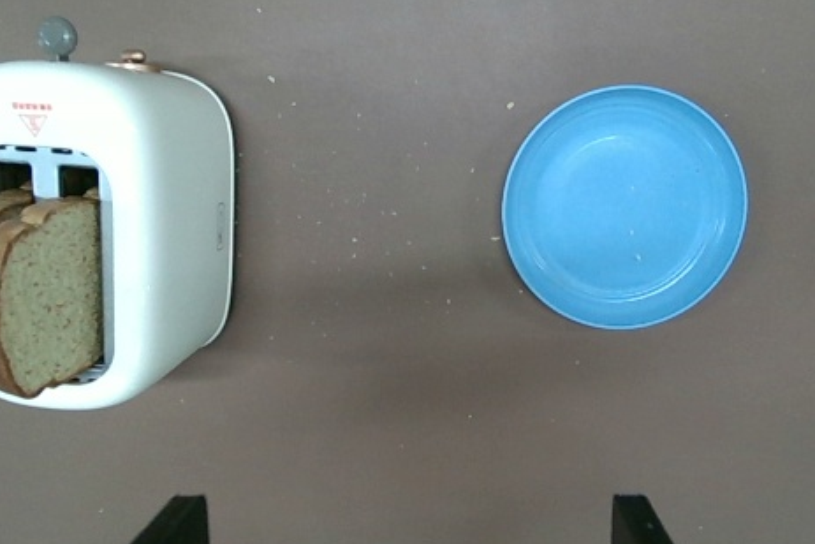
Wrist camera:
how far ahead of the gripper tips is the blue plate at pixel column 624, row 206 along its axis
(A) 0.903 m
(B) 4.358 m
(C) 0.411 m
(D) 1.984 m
(C) 0.411 m

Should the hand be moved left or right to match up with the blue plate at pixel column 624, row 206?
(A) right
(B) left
(A) right

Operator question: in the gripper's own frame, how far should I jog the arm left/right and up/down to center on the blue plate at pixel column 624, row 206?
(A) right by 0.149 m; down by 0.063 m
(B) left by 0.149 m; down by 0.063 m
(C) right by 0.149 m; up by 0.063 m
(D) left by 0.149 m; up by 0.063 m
(C) right by 0.149 m; up by 0.063 m

